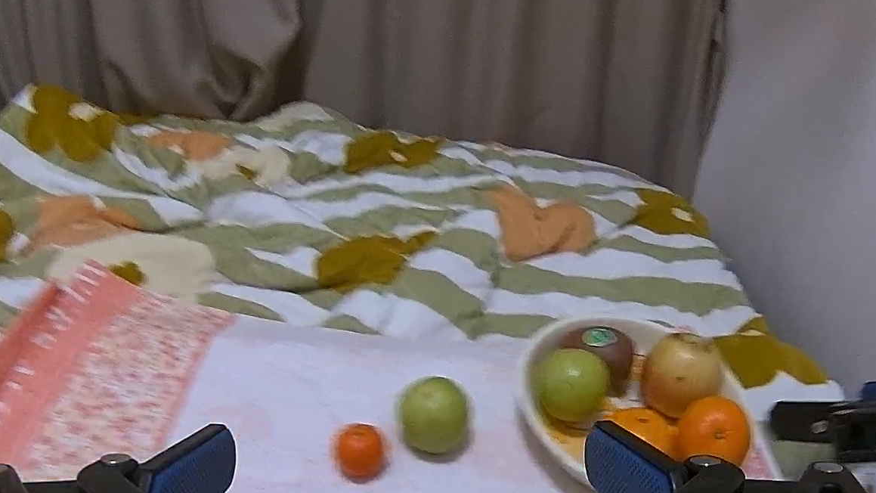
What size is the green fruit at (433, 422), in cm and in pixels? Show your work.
Real size ≈ 5.3 cm
Edges: (433, 376), (433, 454)
Size in pixels = 454 - 376 = 78 px
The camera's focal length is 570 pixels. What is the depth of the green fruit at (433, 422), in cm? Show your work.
Depth = focal length * real size / size in pixels = 570 * 5.3 / 78 = 38.7 cm
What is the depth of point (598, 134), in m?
1.524
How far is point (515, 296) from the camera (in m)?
0.902
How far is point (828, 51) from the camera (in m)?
0.798
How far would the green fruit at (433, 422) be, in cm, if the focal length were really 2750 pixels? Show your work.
Depth = focal length * real size / size in pixels = 2750 * 5.3 / 78 = 186.9 cm
